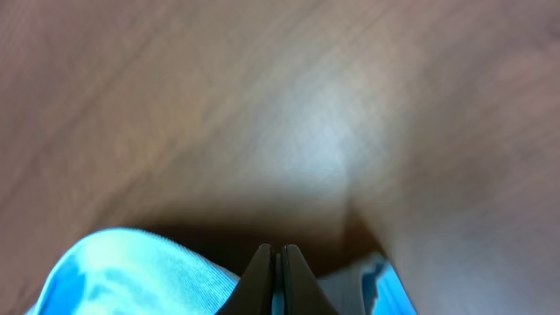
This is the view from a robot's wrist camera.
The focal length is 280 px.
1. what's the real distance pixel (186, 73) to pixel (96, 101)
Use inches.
Approximately 4.1 inches.
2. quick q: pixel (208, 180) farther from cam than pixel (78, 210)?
No.
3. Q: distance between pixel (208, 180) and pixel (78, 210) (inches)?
Approximately 6.2 inches.
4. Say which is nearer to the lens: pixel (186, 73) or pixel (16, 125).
Pixel (186, 73).
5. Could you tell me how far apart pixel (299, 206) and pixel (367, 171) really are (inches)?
Approximately 2.2 inches.
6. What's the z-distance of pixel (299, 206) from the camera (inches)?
Approximately 8.5 inches.
